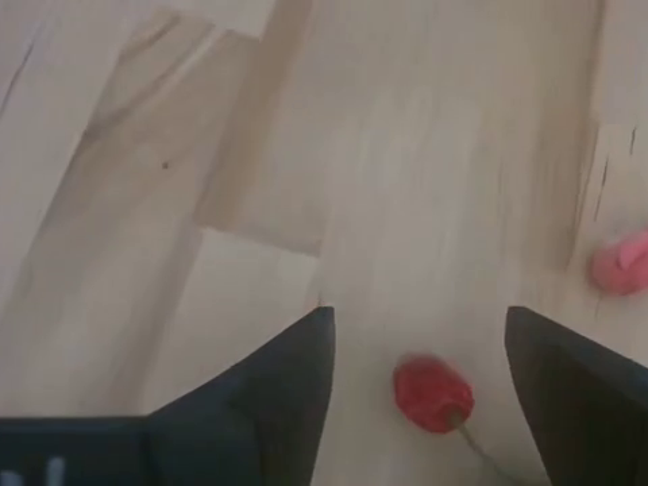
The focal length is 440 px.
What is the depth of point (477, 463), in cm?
14.7
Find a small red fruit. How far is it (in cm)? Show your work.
Pixel: (435, 400)
Endpoints: (400, 363), (460, 423)
Apparent size = √((460 − 400)² + (423 − 363)²) = 85 px
Physical size ≈ 2.7 cm
Depth = focal length × physical size / apparent size = 440 × 2.7 / 85 = 14.0 cm
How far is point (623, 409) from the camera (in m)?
0.063
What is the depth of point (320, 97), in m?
0.170
